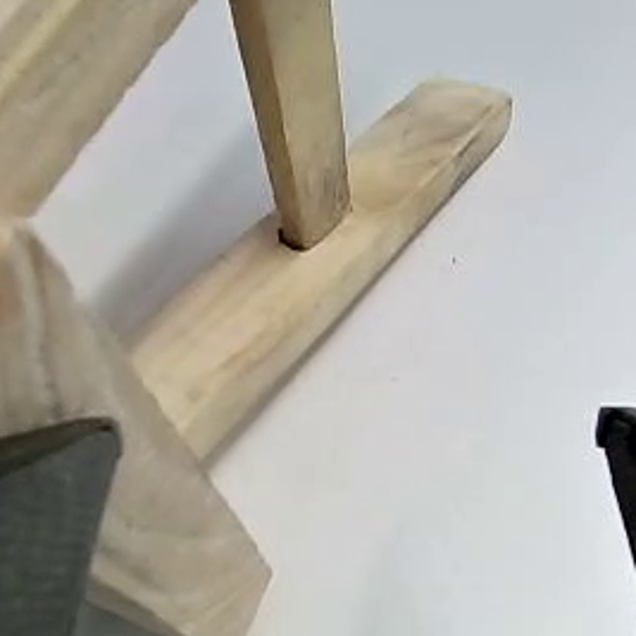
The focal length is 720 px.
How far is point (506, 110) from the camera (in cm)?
26.8
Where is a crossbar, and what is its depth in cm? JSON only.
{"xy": [291, 58], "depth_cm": 18.9}
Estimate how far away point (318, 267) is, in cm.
22.5
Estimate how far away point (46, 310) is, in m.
0.091
